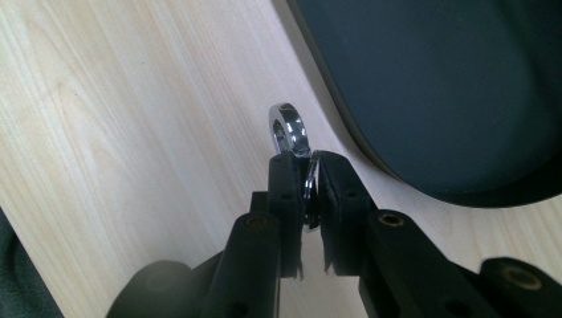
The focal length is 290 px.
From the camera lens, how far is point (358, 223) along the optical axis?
78 millimetres

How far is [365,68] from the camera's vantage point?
0.17 m

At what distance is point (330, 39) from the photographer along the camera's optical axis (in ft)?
0.54

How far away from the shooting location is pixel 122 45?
167 millimetres

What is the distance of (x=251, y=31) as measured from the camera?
0.17 m

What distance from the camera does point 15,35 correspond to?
6.53 inches

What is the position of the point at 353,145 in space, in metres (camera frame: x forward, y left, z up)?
(0.171, -0.043, 0.008)

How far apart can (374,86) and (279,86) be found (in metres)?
0.06

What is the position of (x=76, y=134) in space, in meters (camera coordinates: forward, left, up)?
(0.171, 0.122, 0.014)

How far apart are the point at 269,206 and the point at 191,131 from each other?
0.357 feet

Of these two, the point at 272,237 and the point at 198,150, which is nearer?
the point at 272,237

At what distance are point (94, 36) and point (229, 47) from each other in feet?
0.26

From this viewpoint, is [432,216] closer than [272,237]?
No

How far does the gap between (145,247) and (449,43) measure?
218 mm

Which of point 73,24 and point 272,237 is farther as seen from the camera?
point 73,24

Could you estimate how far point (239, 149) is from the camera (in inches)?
6.77

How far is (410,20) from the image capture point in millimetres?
164

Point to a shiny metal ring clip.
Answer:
(289, 130)
